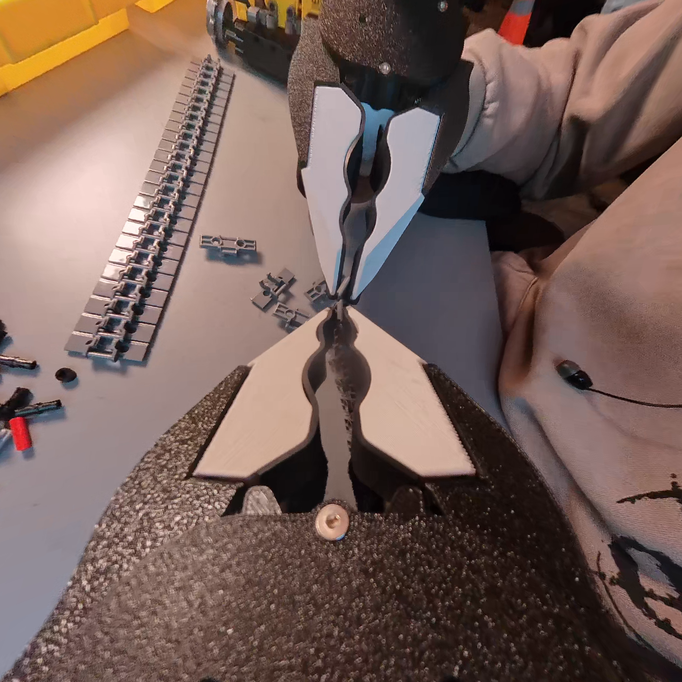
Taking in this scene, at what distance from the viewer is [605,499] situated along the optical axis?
169mm

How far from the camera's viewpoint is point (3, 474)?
0.132m

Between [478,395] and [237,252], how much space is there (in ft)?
0.719

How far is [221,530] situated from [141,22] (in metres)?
0.432

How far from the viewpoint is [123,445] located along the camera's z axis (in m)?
0.150

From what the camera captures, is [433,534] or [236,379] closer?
[433,534]

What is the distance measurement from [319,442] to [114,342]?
0.128 meters

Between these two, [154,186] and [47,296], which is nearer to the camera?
[47,296]

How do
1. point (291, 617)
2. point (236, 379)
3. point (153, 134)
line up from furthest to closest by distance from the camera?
point (153, 134)
point (236, 379)
point (291, 617)

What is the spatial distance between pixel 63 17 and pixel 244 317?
24.0 centimetres

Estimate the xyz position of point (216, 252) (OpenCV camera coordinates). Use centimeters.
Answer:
(-9.0, -6.5, 20.8)

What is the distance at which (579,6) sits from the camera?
87.15 inches

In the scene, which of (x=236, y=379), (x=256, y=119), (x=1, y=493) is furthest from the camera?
(x=256, y=119)

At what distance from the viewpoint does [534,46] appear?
2.414 meters

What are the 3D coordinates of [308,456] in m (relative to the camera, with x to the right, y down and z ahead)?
(-0.008, 0.028, 0.070)

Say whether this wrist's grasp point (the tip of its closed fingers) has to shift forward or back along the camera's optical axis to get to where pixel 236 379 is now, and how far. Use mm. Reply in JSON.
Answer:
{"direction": "back", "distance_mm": 62}

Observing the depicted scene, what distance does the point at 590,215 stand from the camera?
1924 mm

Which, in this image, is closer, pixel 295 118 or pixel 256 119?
pixel 295 118

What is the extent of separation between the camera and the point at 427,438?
72mm

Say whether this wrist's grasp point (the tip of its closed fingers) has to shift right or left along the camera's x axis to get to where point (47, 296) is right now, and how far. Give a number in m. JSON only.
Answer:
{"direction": "left", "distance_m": 0.169}

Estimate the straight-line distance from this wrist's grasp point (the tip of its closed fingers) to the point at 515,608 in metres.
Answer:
0.125

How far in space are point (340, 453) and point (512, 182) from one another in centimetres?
35.6

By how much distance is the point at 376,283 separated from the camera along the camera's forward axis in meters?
0.243

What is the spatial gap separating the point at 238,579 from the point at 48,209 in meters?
0.251

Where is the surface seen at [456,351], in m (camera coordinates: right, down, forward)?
(0.098, 0.009, 0.242)

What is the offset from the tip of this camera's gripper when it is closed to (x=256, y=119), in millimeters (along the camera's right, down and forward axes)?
(-79, -194, 117)

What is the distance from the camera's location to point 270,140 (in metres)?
0.266
